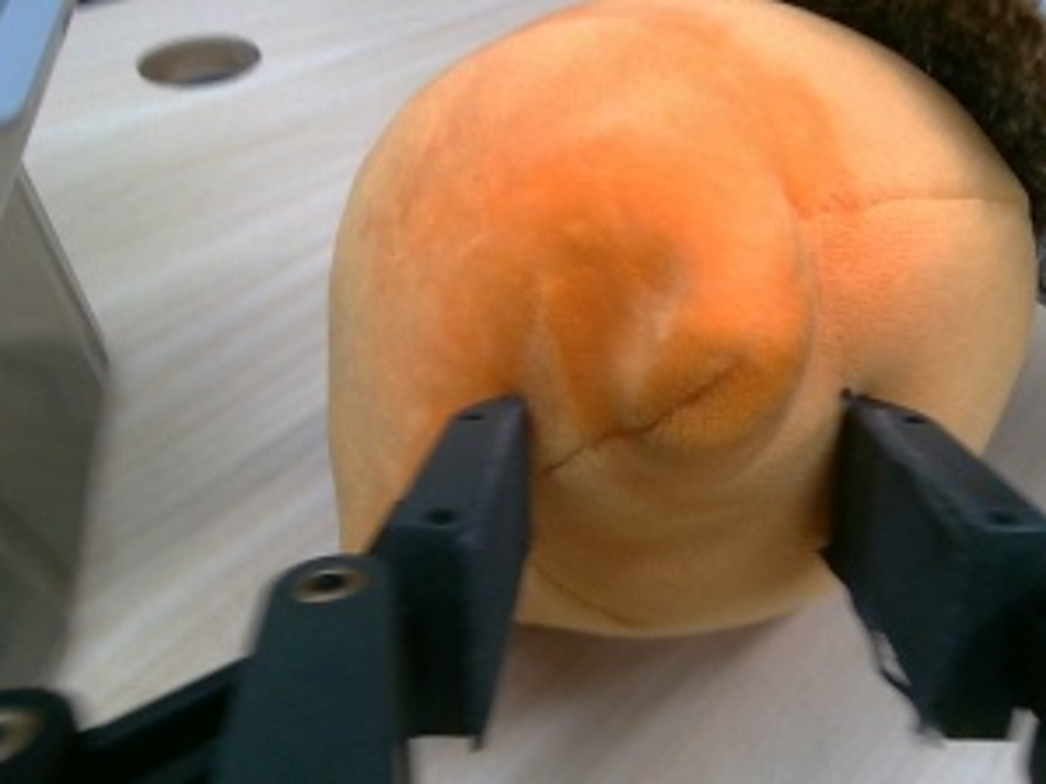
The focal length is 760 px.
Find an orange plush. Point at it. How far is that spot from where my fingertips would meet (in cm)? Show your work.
Where the fingertips would meet: pixel (683, 470), depth: about 11.4 cm
Orange plush: pixel (687, 222), depth: about 8.6 cm
Forward = object depth - fingertip depth = 8.6 - 11.4 = -2.8 cm
Right of the fingertips: about -0.2 cm
Down from the fingertips: about -3.0 cm
Total distance = sqrt(forward^2 + right^2 + down^2) = sqrt((-2.8)^2 + (-0.2)^2 + (-3.0)^2) = 4.1 cm
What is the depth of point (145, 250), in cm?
24.2
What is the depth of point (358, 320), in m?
0.111
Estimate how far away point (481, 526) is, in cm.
7.3
